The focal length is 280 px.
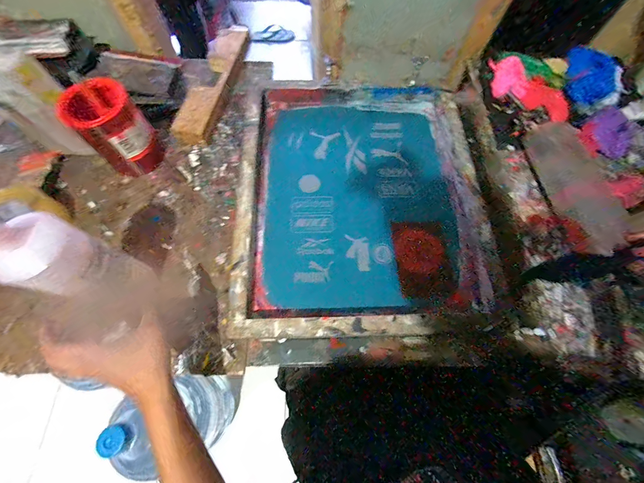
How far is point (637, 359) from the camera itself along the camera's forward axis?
1.484ft

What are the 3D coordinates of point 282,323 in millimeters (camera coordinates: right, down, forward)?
(-61, 128, 438)

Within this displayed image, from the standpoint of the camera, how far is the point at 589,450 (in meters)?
0.388

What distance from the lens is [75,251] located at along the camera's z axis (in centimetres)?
34.1

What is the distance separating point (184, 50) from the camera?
1.258 metres

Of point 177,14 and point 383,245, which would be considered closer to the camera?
point 383,245

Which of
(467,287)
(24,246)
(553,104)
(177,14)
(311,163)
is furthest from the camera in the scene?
(177,14)

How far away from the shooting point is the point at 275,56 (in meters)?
1.732

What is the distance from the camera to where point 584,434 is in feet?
1.314

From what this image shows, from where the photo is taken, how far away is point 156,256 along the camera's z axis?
0.513 metres

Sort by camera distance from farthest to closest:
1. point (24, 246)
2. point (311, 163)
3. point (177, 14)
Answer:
point (177, 14) → point (311, 163) → point (24, 246)

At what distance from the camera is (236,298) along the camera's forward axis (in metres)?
0.446

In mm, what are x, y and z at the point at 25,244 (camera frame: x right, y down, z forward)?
(-320, 4, 303)

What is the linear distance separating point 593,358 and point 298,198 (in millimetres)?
573

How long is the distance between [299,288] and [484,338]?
1.069 feet

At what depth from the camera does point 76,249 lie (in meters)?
0.342

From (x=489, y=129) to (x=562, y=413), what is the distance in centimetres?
56.3

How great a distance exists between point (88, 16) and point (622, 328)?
120.6cm

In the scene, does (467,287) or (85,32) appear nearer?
(467,287)

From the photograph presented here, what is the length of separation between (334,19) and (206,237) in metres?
0.580

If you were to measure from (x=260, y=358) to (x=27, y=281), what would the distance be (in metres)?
0.309

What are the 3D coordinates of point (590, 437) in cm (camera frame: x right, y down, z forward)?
(38.0, 27.8, 39.8)
